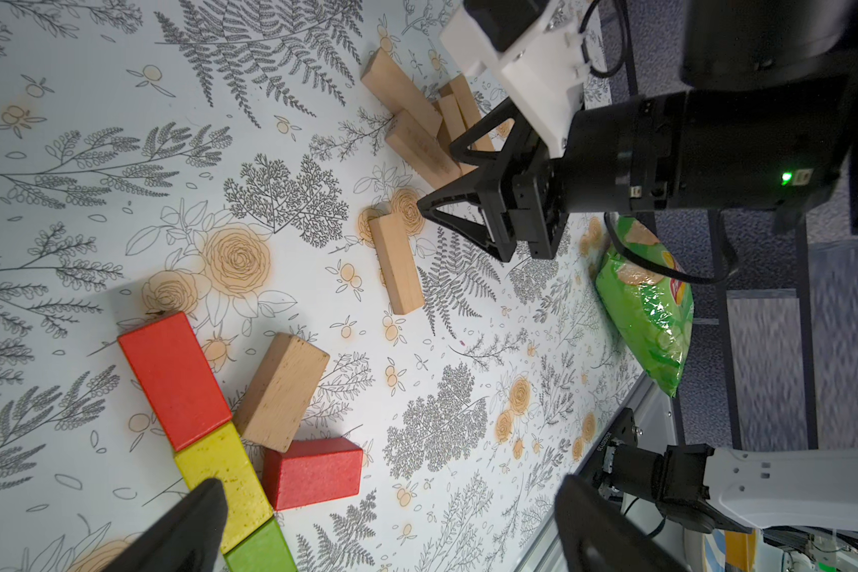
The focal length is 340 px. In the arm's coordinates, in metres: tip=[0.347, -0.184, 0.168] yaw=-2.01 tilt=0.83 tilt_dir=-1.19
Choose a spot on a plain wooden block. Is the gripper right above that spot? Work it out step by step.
Plain wooden block: pixel (285, 383)
Going straight down, the gripper lands at: (258, 414)
Error right in the picture ~ 0.014 m
Error up in the picture ~ 0.015 m
Picture right, in the arm's axes = (cos(yaw), sin(yaw)) = (cos(-2.01), sin(-2.01)) = (-0.425, -0.905)
Picture up, in the arm's axes = (-sin(yaw), cos(yaw)) = (0.905, -0.425)
Move = error right * picture right + error up * picture up = 0.014 * (-0.425, -0.905) + 0.015 * (0.905, -0.425) = (0.008, -0.019) m
Goal = tip + move = (0.347, -0.184) + (0.008, -0.019) = (0.355, -0.203) m
Length of the move = sqrt(0.008**2 + (-0.019)**2) = 0.021 m
Lined up (within 0.02 m)? 0.021 >= 0.02, so no
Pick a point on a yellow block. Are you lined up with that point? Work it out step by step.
Yellow block: pixel (214, 456)
Going straight down, the gripper lands at: (258, 414)
Error right in the picture ~ -0.022 m
Error up in the picture ~ -0.017 m
Picture right, in the arm's axes = (cos(yaw), sin(yaw)) = (cos(-2.01), sin(-2.01)) = (-0.425, -0.905)
Picture up, in the arm's axes = (-sin(yaw), cos(yaw)) = (0.905, -0.425)
Move = error right * picture right + error up * picture up = -0.022 * (-0.425, -0.905) + (-0.017) * (0.905, -0.425) = (-0.006, 0.027) m
Goal = tip + move = (0.347, -0.184) + (-0.006, 0.027) = (0.341, -0.157) m
Length of the move = sqrt((-0.006)**2 + 0.027**2) = 0.028 m
Lined up (within 0.02 m)? 0.028 >= 0.02, so no
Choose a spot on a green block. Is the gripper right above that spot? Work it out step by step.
Green block: pixel (261, 565)
Going straight down, the gripper lands at: (258, 414)
Error right in the picture ~ 0.005 m
Error up in the picture ~ -0.077 m
Picture right, in the arm's axes = (cos(yaw), sin(yaw)) = (cos(-2.01), sin(-2.01)) = (-0.425, -0.905)
Picture up, in the arm's axes = (-sin(yaw), cos(yaw)) = (0.905, -0.425)
Move = error right * picture right + error up * picture up = 0.005 * (-0.425, -0.905) + (-0.077) * (0.905, -0.425) = (-0.072, 0.028) m
Goal = tip + move = (0.347, -0.184) + (-0.072, 0.028) = (0.275, -0.156) m
Length of the move = sqrt((-0.072)**2 + 0.028**2) = 0.077 m
Lined up (within 0.02 m)? 0.077 >= 0.02, so no
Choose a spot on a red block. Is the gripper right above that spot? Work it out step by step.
Red block: pixel (164, 353)
Going straight down, the gripper lands at: (258, 414)
Error right in the picture ~ -0.047 m
Error up in the picture ~ 0.033 m
Picture right, in the arm's axes = (cos(yaw), sin(yaw)) = (cos(-2.01), sin(-2.01)) = (-0.425, -0.905)
Picture up, in the arm's axes = (-sin(yaw), cos(yaw)) = (0.905, -0.425)
Move = error right * picture right + error up * picture up = -0.047 * (-0.425, -0.905) + 0.033 * (0.905, -0.425) = (0.050, 0.029) m
Goal = tip + move = (0.347, -0.184) + (0.050, 0.029) = (0.397, -0.155) m
Length of the move = sqrt(0.050**2 + 0.029**2) = 0.058 m
Lined up (within 0.02 m)? 0.058 >= 0.02, so no
